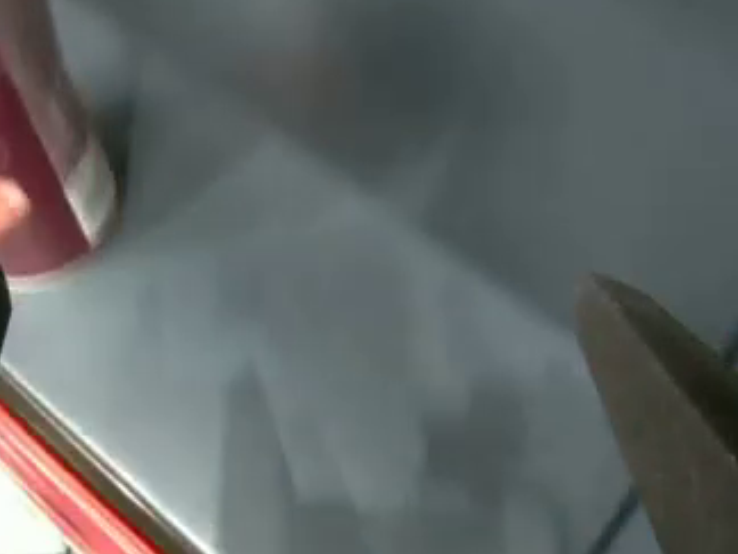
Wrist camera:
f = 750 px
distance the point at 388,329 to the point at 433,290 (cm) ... 2.3
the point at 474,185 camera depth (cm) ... 29.9
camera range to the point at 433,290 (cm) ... 27.7
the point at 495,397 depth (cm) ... 26.2
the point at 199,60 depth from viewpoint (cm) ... 31.1
